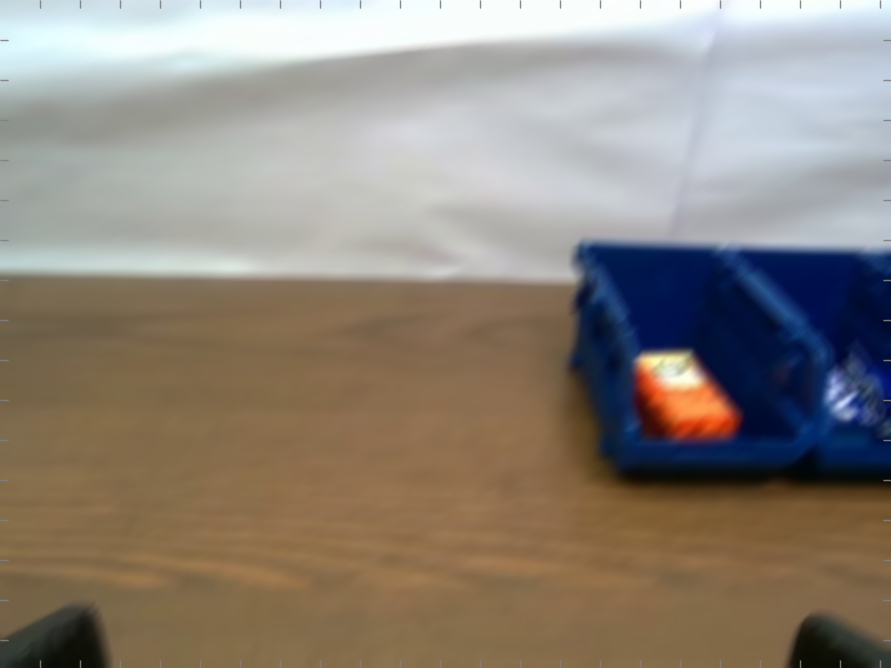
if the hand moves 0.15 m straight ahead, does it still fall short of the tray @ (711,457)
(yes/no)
Yes.
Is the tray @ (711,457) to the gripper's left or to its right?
Right.
